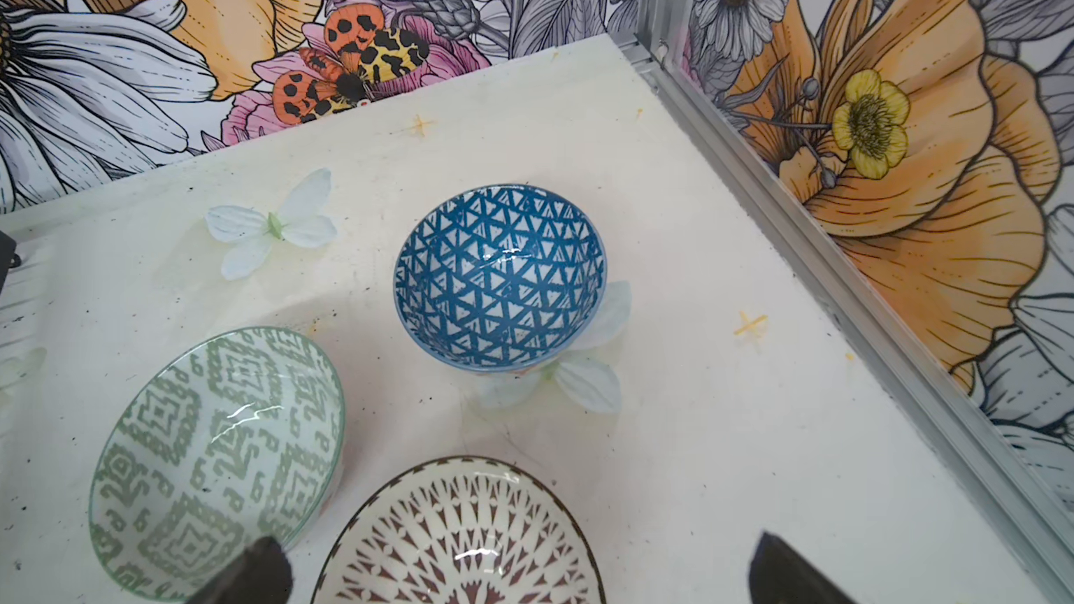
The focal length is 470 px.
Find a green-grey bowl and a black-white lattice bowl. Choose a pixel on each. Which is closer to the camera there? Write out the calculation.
Green-grey bowl: at (213, 459), depth ≈ 26.8 cm
Black-white lattice bowl: at (460, 584), depth ≈ 22.1 cm
Depths: 22.1 < 26.8
Closer: black-white lattice bowl
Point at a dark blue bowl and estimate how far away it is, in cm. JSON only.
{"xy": [500, 273], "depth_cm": 30.8}
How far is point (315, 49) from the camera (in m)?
0.421
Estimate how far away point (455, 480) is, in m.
0.215
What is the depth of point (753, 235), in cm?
32.8
